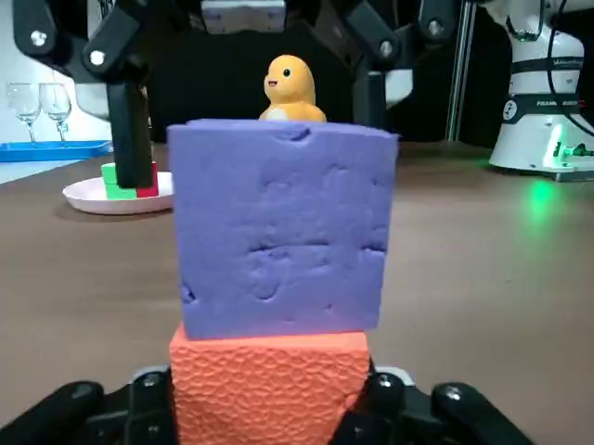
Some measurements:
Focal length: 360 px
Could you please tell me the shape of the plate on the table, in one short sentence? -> The plate is round.
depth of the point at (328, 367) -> 10.1 cm
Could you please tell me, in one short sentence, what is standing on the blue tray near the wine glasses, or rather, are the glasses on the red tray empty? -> The glasses look empty, but the tray by them is blue, not red.
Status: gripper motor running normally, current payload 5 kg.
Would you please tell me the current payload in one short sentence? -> The current payload is 5 kg.
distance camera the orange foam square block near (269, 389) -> 10.1 cm
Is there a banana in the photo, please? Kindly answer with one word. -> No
